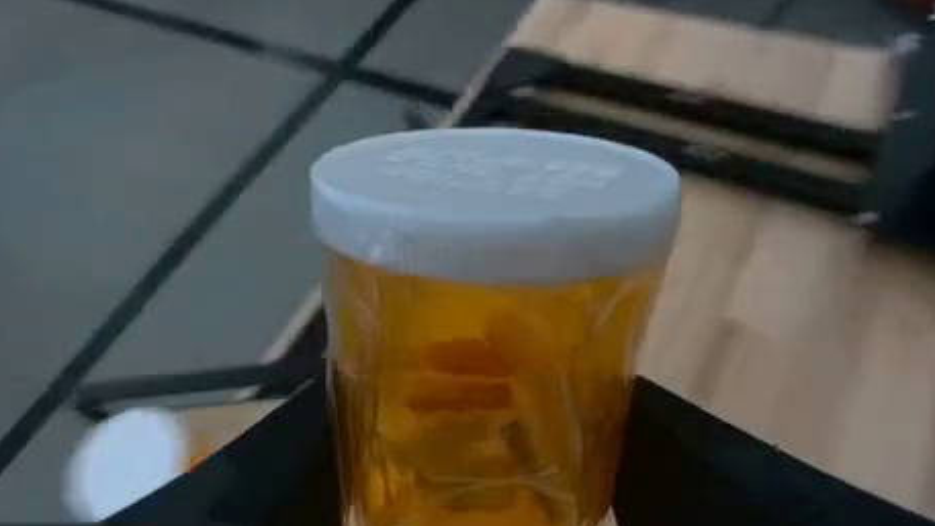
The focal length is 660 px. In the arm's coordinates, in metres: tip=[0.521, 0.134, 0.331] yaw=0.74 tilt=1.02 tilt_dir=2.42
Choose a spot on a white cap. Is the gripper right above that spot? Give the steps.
White cap: at (496, 207)
Going straight down, the gripper lands at: (484, 405)
Gap right in the image ≈ 0.007 m
Gap up in the image ≈ -0.003 m
Image right, in the arm's axes = (cos(yaw), sin(yaw)) = (cos(0.74), sin(0.74)) = (0.738, 0.674)
Image up, in the arm's axes = (-sin(yaw), cos(yaw)) = (-0.674, 0.738)
Move = gap right × image right + gap up × image up = 0.007 × (0.738, 0.674) + (-0.003) × (-0.674, 0.738) = (0.007, 0.003) m
Goal = tip + move = (0.521, 0.134) + (0.007, 0.003) = (0.528, 0.137) m
Length of the move = √(0.007² + 0.003²) = 0.008 m
Lined up (within 0.02 m)? 0.008 < 0.02, so yes
